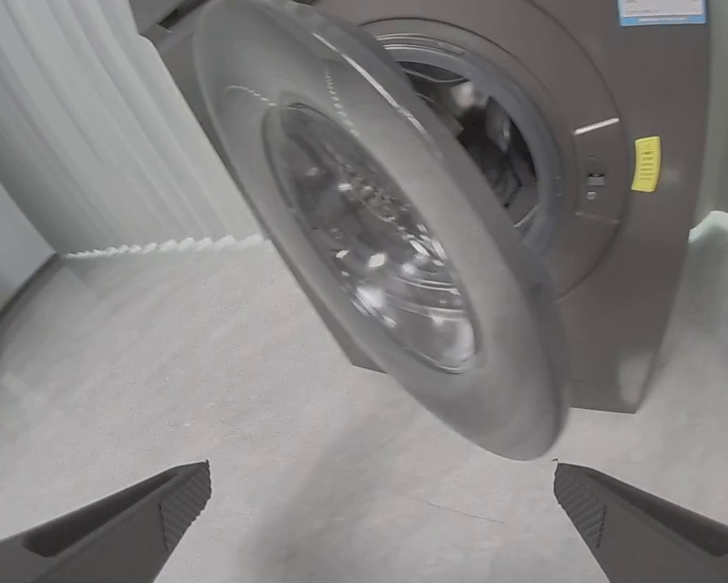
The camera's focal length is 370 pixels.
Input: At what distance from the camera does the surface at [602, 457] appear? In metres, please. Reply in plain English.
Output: Close to 0.52 metres.
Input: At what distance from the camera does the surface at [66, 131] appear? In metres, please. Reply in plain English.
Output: Close to 1.57 metres.
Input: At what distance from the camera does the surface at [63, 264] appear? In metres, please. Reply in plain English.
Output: Close to 3.13 metres.
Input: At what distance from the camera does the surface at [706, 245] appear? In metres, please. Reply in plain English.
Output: Close to 0.71 metres.
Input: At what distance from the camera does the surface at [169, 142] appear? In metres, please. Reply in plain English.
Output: Close to 1.30 metres.
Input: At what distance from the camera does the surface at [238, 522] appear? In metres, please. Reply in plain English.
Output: Close to 0.68 metres.
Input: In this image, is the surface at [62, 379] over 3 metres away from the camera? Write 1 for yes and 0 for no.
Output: 0
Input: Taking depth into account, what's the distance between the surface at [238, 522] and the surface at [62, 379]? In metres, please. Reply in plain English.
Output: The distance is about 1.37 metres.
